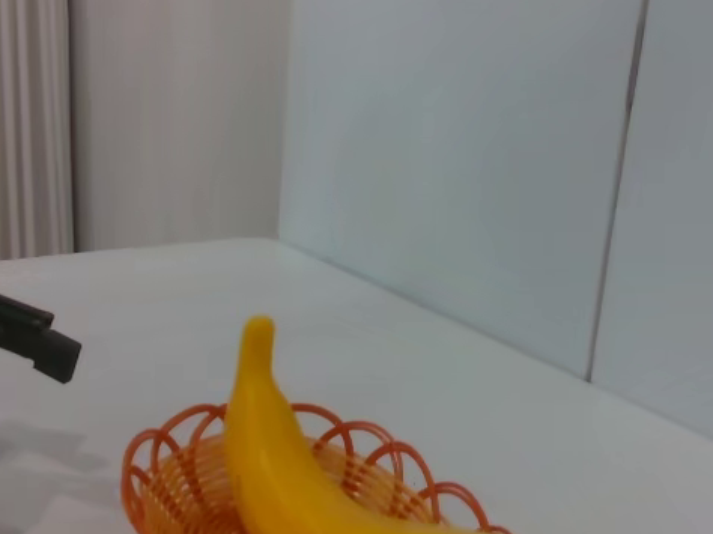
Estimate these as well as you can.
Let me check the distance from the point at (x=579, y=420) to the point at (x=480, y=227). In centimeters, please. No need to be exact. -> 18 centimetres.
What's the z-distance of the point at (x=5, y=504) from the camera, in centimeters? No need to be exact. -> 41 centimetres.
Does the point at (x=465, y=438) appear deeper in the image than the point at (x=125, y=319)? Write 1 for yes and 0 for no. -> 0
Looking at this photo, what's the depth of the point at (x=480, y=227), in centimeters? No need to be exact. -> 67 centimetres.
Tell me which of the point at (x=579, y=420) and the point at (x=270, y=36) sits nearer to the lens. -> The point at (x=579, y=420).
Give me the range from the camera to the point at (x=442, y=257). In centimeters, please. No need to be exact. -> 71 centimetres.
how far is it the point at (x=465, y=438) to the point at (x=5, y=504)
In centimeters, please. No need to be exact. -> 24 centimetres.
